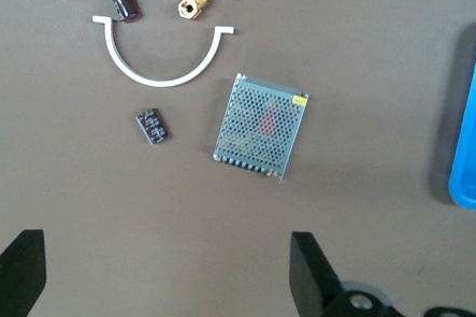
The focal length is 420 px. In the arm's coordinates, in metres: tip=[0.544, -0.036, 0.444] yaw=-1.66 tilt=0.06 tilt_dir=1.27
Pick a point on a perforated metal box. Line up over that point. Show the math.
Perforated metal box: at (265, 111)
Spot straight below the gripper: (205, 115)
Offset right in the image: about 0.084 m
Offset up in the image: about 0.011 m
Image right, in the arm's axes = (cos(yaw), sin(yaw)) = (cos(-1.66), sin(-1.66)) = (-0.089, -0.996)
Image up, in the arm's axes = (-sin(yaw), cos(yaw)) = (0.996, -0.089)
Move = offset right * image right + offset up * image up = 0.084 * (-0.089, -0.996) + 0.011 * (0.996, -0.089) = (0.003, -0.085) m
New position = tip + move = (0.544, -0.036) + (0.003, -0.085) = (0.547, -0.121) m
Length of the move = sqrt(0.003^2 + (-0.085)^2) = 0.085 m
Lined up already (within 0.02 m)? 0.085 >= 0.02, so no
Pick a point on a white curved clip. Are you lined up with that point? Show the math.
White curved clip: at (219, 30)
Spot straight below the gripper: (205, 115)
Offset right in the image: about 0.023 m
Offset up in the image: about 0.122 m
Image right, in the arm's axes = (cos(yaw), sin(yaw)) = (cos(-1.66), sin(-1.66)) = (-0.089, -0.996)
Image up, in the arm's axes = (-sin(yaw), cos(yaw)) = (0.996, -0.089)
Move = offset right * image right + offset up * image up = 0.023 * (-0.089, -0.996) + 0.122 * (0.996, -0.089) = (0.119, -0.034) m
New position = tip + move = (0.544, -0.036) + (0.119, -0.034) = (0.663, -0.070) m
Length of the move = sqrt(0.119^2 + (-0.034)^2) = 0.124 m
Lined up (within 0.02 m)? 0.124 >= 0.02, so no
